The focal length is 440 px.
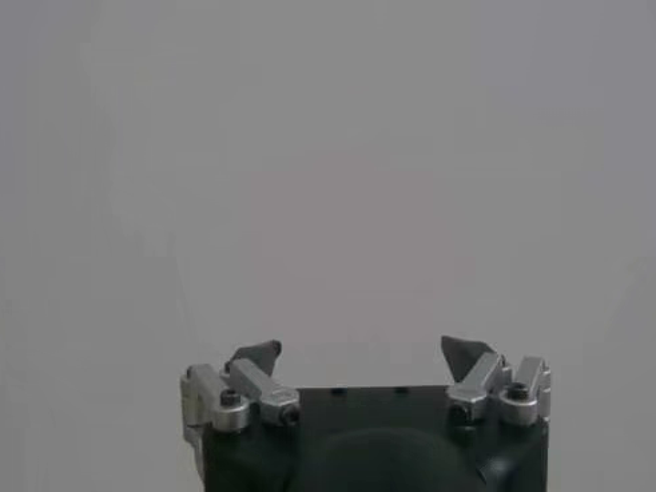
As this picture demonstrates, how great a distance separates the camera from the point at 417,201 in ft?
1.324

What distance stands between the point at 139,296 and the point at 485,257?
1.056ft

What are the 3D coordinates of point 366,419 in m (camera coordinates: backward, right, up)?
(-0.142, 0.013, -0.056)

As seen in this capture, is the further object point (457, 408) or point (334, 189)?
point (334, 189)

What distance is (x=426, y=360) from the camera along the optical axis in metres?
0.399

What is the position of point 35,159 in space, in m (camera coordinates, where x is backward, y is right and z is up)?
(-0.406, -0.261, 0.077)

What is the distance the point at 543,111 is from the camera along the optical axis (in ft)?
1.312

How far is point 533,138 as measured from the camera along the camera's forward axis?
400mm

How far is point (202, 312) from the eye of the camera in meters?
0.407

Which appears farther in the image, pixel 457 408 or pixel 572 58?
pixel 572 58

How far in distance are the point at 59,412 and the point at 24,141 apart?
24.7 centimetres

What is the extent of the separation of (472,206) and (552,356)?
0.153 m

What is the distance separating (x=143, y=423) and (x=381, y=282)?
256mm

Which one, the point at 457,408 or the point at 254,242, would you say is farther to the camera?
the point at 254,242

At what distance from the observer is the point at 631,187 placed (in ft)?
1.306

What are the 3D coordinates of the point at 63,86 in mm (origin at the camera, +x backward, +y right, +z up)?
(-404, -235, 142)

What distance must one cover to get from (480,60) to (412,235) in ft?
0.569

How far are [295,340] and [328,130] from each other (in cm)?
19.4

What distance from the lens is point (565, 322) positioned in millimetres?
388

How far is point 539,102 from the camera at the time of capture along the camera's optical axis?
15.75 inches

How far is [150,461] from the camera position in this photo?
0.411 metres
